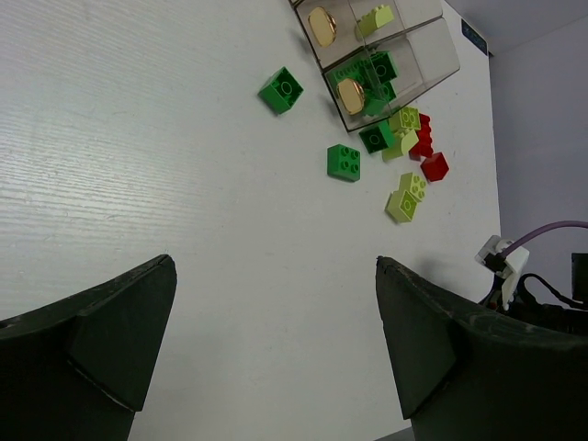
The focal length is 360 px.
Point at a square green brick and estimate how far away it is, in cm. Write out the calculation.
Position in the image: (413, 184)
Opposite edges: (401, 178), (424, 192)
Span in the image = sqrt((424 - 401)^2 + (192 - 178)^2) = 27 px
Physical span: about 3.8 cm
Depth = focal length * physical span / span in the image = 360 * 3.8 / 27 = 50.7 cm
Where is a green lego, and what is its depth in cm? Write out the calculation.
Position in the image: (280, 92)
Opposite edges: (268, 105), (294, 79)
Span in the image = sqrt((294 - 268)^2 + (105 - 79)^2) = 37 px
Physical span: about 4.0 cm
Depth = focal length * physical span / span in the image = 360 * 4.0 / 37 = 38.9 cm
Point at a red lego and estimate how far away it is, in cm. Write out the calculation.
Position in the image: (435, 167)
Opposite edges: (430, 157), (441, 179)
Span in the image = sqrt((441 - 430)^2 + (179 - 157)^2) = 25 px
Physical span: about 3.7 cm
Depth = focal length * physical span / span in the image = 360 * 3.7 / 25 = 53.3 cm
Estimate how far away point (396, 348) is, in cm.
11.9
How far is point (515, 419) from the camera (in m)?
0.06
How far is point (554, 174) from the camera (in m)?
0.69
